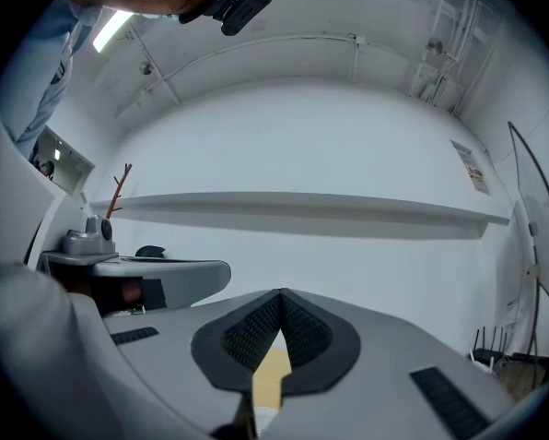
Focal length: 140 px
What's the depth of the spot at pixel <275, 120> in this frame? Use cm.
85.6
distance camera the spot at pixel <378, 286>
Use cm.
56.1
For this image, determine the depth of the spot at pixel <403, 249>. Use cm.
59.1
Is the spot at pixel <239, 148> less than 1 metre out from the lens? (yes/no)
Yes.
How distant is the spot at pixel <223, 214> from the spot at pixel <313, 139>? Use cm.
70.8
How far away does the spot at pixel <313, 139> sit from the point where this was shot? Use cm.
73.9
